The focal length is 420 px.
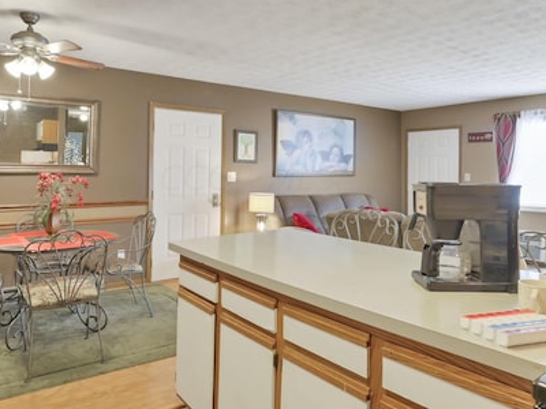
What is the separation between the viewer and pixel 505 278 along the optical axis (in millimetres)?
1497

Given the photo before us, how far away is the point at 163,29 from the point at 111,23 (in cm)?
39

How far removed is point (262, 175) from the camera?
19.4 feet

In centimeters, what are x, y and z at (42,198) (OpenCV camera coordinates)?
(-234, -7, 408)

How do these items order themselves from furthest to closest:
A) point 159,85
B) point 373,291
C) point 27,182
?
point 159,85 → point 27,182 → point 373,291

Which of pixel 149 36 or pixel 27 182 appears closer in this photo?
pixel 149 36

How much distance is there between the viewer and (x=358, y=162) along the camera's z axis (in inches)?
276

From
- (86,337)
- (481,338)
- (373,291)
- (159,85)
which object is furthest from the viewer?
(159,85)

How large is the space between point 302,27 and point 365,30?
1.64 feet

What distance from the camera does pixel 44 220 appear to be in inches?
131

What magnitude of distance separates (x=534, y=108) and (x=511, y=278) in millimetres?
5495

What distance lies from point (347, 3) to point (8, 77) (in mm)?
3279

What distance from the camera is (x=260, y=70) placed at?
15.0ft

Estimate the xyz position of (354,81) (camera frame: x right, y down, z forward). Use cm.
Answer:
(99, -153, 509)

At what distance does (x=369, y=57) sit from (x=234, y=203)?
8.55ft

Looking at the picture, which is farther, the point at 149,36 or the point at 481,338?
the point at 149,36

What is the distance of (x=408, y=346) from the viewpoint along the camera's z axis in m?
1.21

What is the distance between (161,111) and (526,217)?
17.3ft

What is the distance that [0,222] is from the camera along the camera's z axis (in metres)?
3.95

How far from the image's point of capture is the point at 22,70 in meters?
2.85

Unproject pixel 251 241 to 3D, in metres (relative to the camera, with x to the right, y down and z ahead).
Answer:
(-0.13, 0.21, 2.40)

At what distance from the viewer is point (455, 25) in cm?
312

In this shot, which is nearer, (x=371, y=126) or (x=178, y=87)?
(x=178, y=87)
